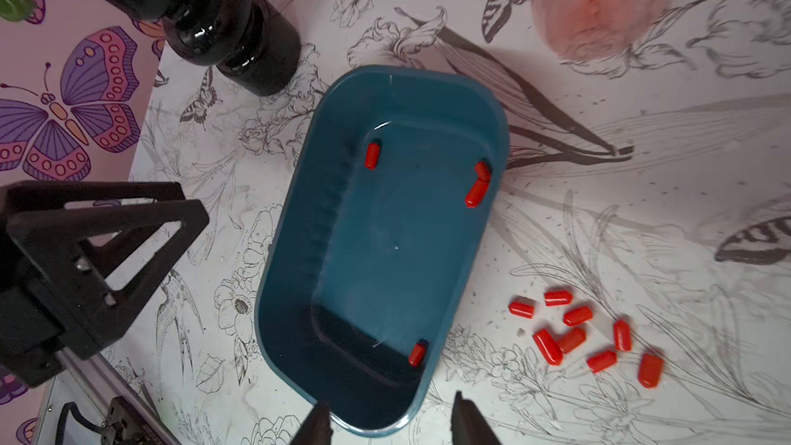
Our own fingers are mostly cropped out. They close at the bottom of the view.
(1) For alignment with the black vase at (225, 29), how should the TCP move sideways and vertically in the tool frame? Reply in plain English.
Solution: I'd say 163 mm left and 118 mm up.
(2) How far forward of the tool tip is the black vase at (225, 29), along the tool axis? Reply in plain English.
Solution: Estimated 293 mm.
